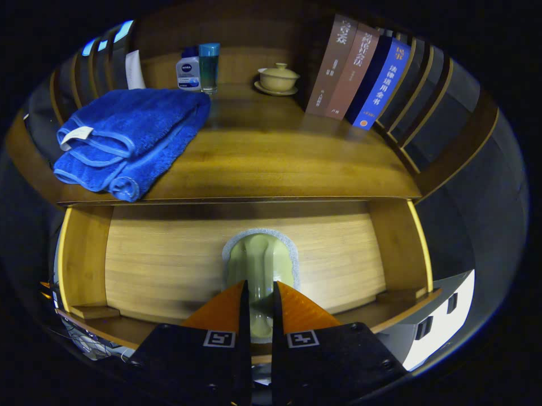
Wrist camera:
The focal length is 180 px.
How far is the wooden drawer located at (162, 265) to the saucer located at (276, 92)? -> Looks like 0.399 m.
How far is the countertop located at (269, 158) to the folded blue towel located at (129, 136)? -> Looks like 0.156 m.
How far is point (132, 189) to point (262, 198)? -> Looks like 0.124 m.
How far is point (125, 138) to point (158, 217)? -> Looks like 0.178 m.
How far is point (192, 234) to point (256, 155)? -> Looks like 0.166 m.
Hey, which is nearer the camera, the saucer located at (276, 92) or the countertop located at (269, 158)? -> Pretty sure it's the countertop.
